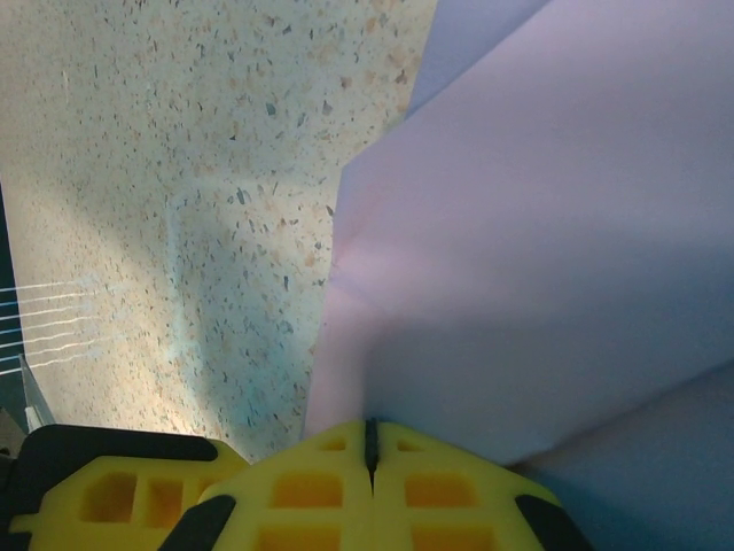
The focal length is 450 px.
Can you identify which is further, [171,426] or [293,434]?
[171,426]

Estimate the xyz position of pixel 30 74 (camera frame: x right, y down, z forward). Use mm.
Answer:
(-232, -141, 305)

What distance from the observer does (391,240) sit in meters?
0.083

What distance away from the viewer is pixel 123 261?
209 mm

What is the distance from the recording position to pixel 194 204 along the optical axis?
0.146 m

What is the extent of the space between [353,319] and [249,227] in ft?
0.153

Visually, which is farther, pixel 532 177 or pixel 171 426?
pixel 171 426

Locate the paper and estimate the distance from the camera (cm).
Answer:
(551,230), 6.2 cm

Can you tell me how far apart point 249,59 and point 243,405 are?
0.327ft

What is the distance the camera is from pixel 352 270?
0.093 m

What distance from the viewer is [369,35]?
0.272ft

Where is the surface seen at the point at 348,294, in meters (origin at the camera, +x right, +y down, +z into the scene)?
(-0.004, 0.003, 0.095)

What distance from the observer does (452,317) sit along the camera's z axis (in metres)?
0.076

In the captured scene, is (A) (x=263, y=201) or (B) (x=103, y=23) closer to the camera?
(A) (x=263, y=201)

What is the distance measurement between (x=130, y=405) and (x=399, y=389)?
0.669ft

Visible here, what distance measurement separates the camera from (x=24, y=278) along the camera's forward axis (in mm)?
464

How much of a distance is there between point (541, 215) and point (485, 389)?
0.097 ft

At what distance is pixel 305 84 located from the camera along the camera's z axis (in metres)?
0.098
